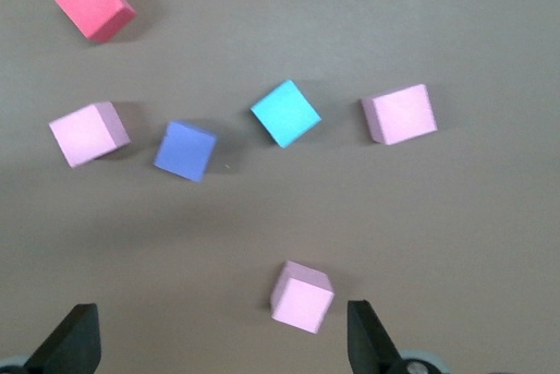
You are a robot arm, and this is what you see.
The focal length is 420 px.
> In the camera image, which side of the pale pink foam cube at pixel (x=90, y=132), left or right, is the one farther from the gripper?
Left.
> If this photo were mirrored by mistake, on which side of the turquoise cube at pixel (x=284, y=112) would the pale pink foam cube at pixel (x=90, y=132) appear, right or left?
Right.
